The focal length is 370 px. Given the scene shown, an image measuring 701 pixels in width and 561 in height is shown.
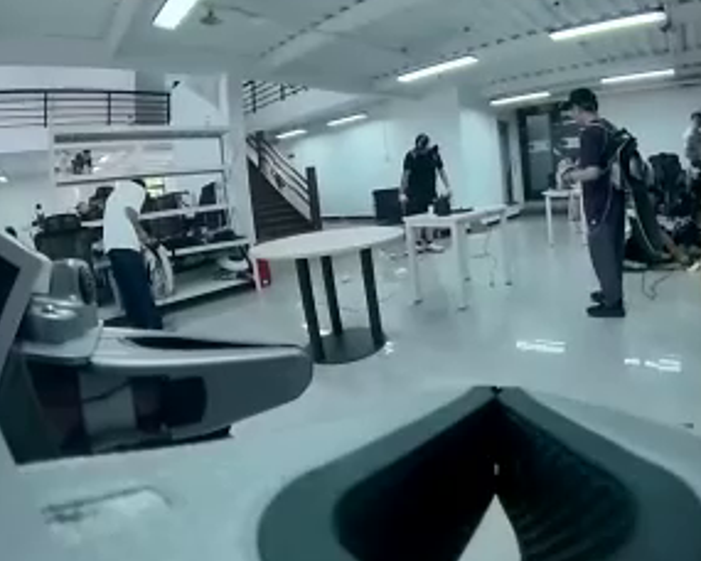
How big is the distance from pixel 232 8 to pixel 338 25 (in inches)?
41.32

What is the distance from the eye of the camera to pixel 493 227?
18.439ft

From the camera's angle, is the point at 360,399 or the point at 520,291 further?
the point at 520,291

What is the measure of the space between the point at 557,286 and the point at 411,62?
3.50m

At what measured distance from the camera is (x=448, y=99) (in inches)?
173.40

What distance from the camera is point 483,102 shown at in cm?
438.3

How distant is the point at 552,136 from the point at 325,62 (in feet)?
10.53

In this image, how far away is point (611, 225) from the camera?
1944 mm

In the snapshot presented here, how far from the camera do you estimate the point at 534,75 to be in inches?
160.26

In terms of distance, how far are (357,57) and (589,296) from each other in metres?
3.95

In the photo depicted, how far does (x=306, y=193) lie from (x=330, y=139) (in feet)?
2.67

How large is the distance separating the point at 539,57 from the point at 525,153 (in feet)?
4.44

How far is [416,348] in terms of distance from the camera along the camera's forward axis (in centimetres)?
242.6

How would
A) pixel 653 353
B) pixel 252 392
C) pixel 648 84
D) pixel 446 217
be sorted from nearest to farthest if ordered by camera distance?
pixel 252 392
pixel 653 353
pixel 446 217
pixel 648 84

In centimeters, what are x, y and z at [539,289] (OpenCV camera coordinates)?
(160.7, 12.3, 297.4)

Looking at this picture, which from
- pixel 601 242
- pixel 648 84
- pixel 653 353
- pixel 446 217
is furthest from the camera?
pixel 648 84

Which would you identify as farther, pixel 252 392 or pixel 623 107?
pixel 623 107

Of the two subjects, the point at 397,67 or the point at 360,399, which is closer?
the point at 360,399

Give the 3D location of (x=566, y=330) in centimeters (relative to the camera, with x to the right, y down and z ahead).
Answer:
(133.2, 37.4, 212.0)

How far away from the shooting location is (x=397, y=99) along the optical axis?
15.195ft

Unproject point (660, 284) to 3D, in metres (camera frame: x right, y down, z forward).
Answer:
(2.483, 0.142, 2.372)

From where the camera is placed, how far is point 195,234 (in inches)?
166.54

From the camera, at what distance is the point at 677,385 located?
1277 millimetres
